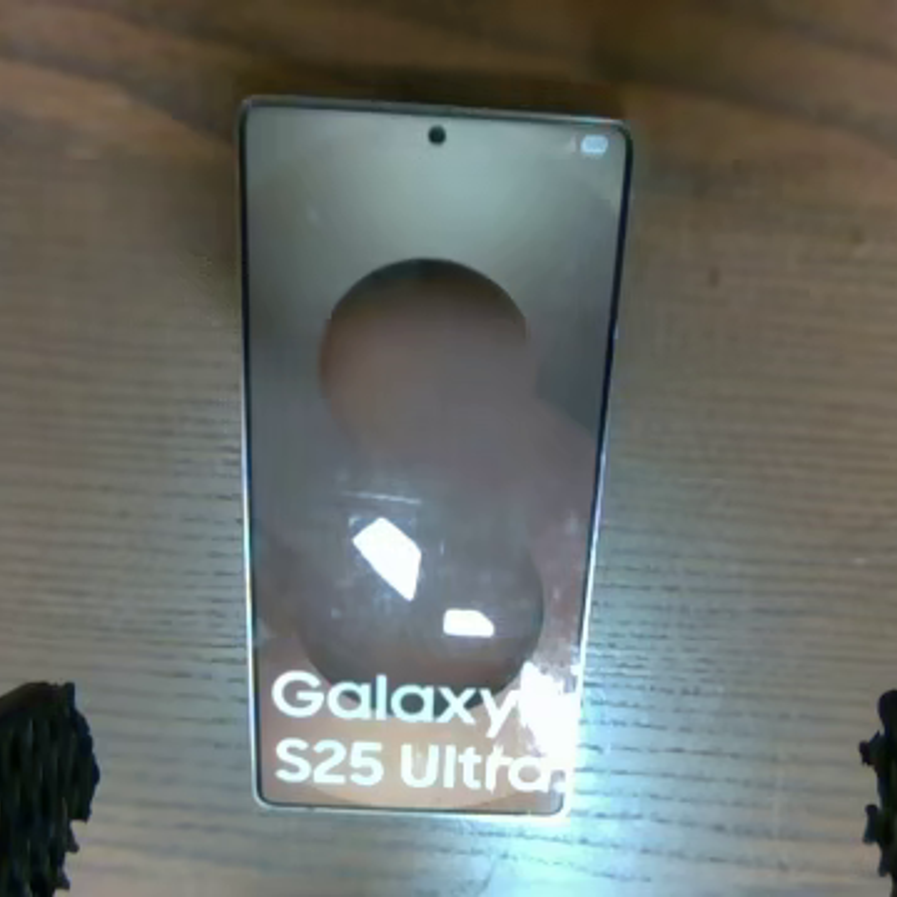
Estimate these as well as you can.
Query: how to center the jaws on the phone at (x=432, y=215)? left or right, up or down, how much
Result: Left by 0.5 inches and up by 1.7 inches.
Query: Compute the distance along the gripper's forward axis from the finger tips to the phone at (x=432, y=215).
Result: 3.6 inches.
